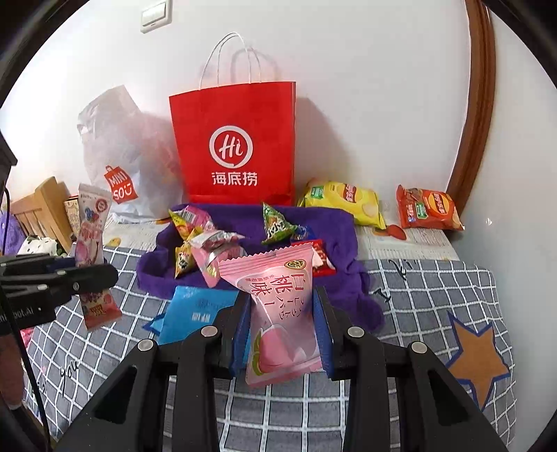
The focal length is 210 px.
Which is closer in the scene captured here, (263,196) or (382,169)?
(263,196)

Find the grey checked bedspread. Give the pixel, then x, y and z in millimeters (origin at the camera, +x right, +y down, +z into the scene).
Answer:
[428, 299], at (238, 103, 282)

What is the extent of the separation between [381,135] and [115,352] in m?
0.66

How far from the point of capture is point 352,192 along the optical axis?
0.45 meters

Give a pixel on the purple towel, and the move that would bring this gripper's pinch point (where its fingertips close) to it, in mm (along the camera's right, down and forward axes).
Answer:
(313, 222), offset (59, -64, 283)

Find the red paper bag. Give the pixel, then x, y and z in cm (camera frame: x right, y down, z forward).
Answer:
(235, 146), at (-8.5, -16.3, 35.7)

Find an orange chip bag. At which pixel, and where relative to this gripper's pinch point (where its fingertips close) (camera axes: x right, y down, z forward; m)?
(428,209), offset (0.346, -0.102, 0.296)

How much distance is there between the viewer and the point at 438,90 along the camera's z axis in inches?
12.46

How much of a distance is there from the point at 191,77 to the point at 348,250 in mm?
482

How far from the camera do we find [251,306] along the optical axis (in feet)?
0.33

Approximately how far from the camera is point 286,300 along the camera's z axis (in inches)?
3.93

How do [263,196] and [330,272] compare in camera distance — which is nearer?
[330,272]

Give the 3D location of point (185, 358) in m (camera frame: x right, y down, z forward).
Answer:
(-0.033, 0.041, 0.059)

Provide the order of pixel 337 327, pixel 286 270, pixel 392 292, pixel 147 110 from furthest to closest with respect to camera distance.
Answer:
pixel 147 110 → pixel 392 292 → pixel 286 270 → pixel 337 327

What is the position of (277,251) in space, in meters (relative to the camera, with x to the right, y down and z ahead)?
(-0.003, 0.008, 0.115)

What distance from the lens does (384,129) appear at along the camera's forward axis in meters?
0.41

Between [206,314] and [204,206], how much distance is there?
0.895 ft

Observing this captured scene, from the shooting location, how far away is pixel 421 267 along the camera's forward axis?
32.6 centimetres

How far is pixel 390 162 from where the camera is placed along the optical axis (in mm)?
460

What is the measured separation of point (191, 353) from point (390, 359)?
0.235 ft

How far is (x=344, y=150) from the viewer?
0.46 meters

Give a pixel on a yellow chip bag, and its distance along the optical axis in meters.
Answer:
[344,201], 0.431 meters

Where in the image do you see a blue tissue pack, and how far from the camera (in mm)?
(194, 309), 217 mm
